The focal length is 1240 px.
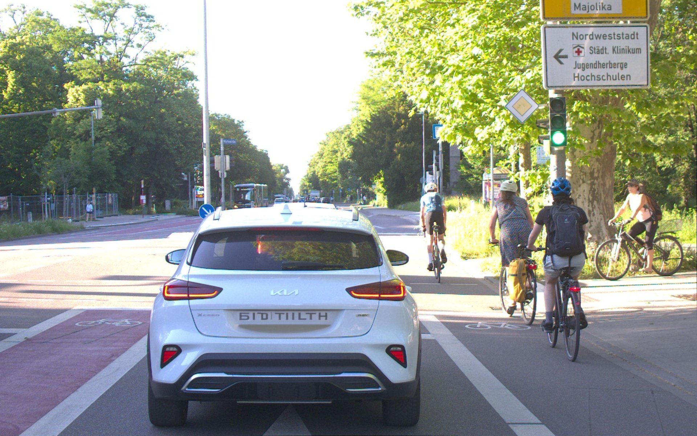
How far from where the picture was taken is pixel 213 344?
7.55 meters

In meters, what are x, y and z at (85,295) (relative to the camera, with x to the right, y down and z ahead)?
(-4.14, 1.29, 19.76)

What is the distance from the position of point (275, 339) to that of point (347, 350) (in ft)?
1.44

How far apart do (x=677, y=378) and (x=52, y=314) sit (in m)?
8.85

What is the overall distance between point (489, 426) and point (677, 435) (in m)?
1.26

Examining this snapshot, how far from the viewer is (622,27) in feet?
67.0

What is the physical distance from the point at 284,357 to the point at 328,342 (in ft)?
0.95

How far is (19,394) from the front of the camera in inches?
386

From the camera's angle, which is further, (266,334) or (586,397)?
(586,397)

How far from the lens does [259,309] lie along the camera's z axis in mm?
7511

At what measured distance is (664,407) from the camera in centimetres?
955

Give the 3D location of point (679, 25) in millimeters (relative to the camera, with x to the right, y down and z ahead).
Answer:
(6630, -3722, 24753)

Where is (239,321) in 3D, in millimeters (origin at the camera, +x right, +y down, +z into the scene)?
(-647, 654, 7567)

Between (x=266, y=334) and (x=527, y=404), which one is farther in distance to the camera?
(x=527, y=404)

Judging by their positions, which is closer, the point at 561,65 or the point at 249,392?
the point at 249,392

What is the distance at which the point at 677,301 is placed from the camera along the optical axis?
17470 mm

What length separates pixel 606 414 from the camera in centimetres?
911

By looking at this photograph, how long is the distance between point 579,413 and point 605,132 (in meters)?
15.3

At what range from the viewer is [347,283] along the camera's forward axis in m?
7.63

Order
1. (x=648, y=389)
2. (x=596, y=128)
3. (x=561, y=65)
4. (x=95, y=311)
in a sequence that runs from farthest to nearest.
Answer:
(x=596, y=128)
(x=561, y=65)
(x=95, y=311)
(x=648, y=389)

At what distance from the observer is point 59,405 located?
937cm

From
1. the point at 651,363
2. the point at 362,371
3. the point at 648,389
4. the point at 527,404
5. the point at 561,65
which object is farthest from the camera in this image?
the point at 561,65

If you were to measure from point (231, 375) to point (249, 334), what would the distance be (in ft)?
1.04
